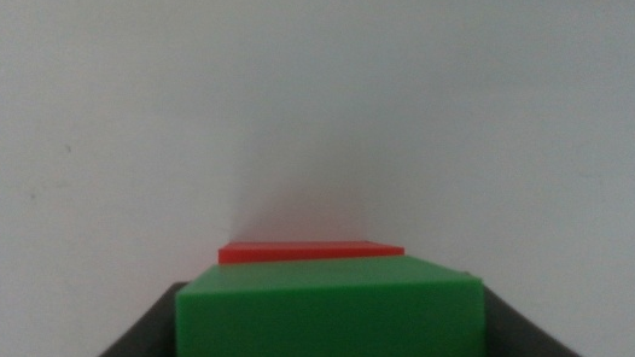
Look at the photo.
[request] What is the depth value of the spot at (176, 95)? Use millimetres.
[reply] Roughly 192mm.
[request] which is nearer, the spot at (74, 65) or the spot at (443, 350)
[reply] The spot at (443, 350) sits closer.
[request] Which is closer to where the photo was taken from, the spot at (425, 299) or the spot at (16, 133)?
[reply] The spot at (425, 299), by the look of it.
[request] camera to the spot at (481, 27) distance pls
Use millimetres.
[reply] Maybe 204mm.
